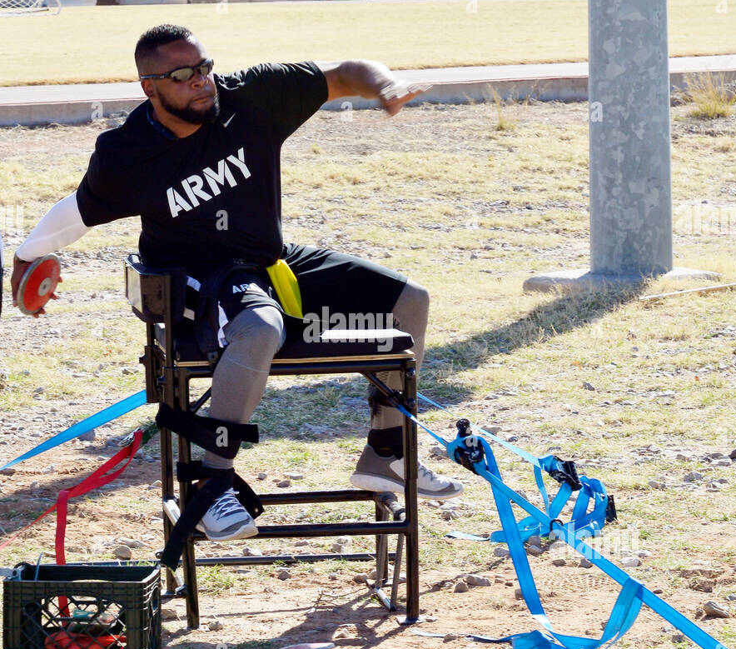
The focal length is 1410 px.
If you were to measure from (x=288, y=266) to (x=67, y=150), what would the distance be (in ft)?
32.9

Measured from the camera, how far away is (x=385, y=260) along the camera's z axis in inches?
442

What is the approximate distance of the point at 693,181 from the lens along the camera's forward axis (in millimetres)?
13791

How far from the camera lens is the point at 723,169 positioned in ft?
46.4

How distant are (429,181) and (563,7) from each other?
21318 millimetres

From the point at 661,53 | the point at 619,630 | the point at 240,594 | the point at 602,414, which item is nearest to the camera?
the point at 619,630

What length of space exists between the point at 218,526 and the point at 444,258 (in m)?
7.47

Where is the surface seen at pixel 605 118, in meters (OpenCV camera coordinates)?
(1.61, -1.40, 9.67)

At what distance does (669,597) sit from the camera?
4493 mm

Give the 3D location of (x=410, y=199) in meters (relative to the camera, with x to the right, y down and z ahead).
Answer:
(0.39, -1.16, 13.21)

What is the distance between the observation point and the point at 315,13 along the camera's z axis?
33.8 metres

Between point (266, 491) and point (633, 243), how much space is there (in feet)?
15.1

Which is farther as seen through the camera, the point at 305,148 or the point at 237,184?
the point at 305,148

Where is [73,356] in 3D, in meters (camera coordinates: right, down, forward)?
(-1.71, 0.18, 8.20)

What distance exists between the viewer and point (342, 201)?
1300 centimetres

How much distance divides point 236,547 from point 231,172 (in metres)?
1.45

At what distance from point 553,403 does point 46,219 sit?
315 cm

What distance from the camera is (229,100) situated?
4680 millimetres

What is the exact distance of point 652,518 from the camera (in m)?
5.29

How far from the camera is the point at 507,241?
11999mm

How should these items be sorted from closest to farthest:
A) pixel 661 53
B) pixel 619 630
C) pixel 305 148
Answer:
pixel 619 630 < pixel 661 53 < pixel 305 148
